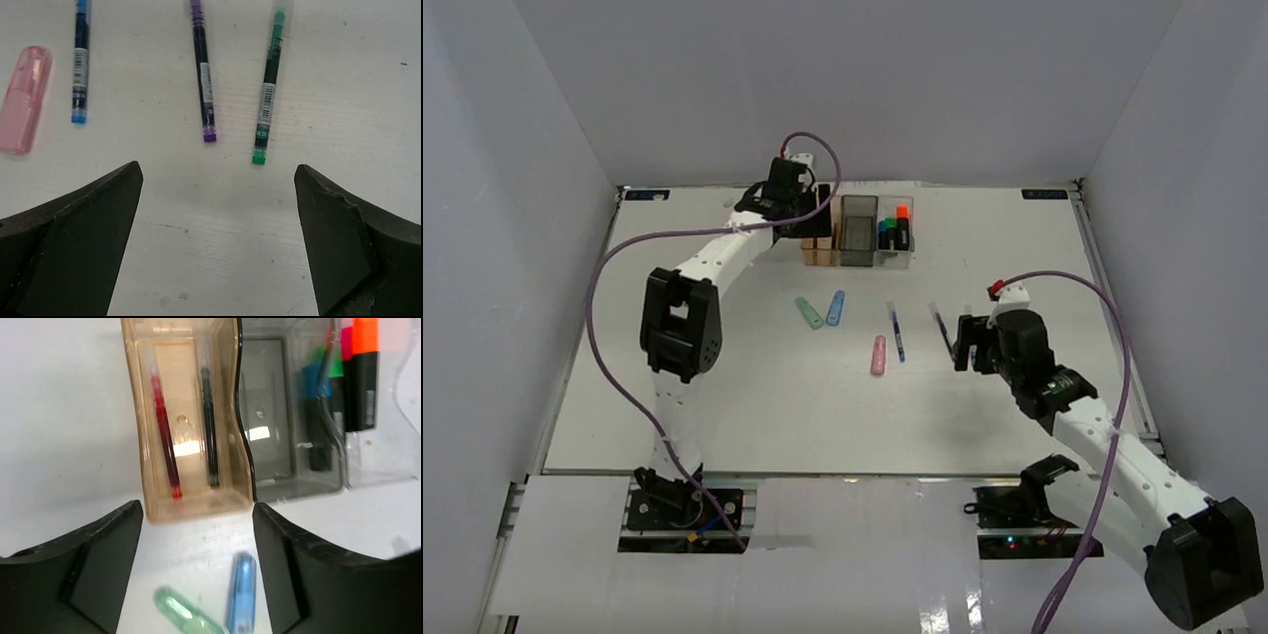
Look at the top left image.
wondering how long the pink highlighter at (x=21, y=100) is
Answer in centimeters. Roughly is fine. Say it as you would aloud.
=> Nine centimetres.
